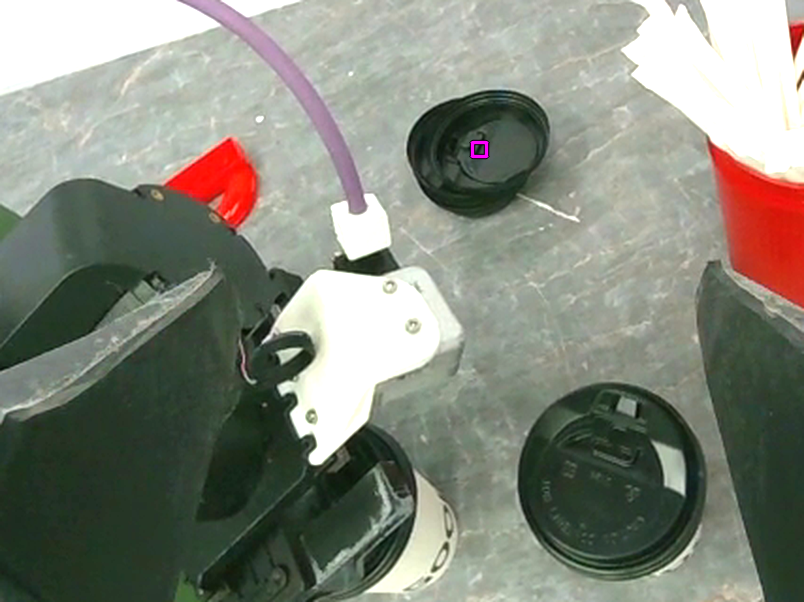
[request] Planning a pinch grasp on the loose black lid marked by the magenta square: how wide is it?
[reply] 10.6 centimeters
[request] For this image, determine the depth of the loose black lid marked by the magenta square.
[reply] 60.5 centimeters
